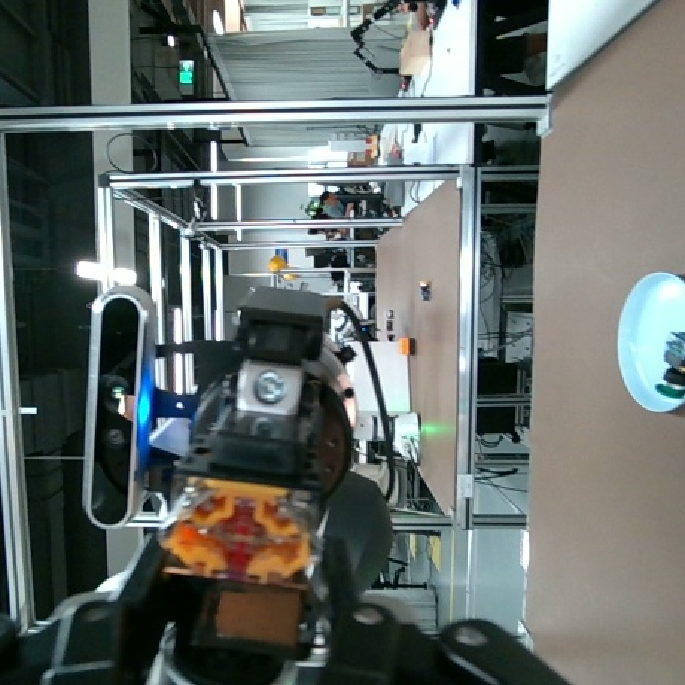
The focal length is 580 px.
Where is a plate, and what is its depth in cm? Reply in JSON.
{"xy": [666, 311], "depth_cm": 74.2}
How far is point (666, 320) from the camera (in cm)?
74.2
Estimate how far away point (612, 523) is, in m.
0.902
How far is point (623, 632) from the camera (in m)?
0.872
